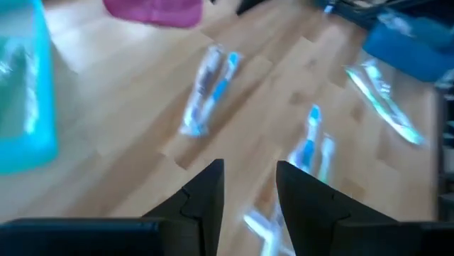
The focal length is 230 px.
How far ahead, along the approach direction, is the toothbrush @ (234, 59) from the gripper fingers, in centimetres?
32.7 cm.
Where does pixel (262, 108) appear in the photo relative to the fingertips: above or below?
Above.
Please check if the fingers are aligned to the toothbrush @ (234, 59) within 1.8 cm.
No.
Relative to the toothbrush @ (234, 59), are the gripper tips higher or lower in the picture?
Lower.
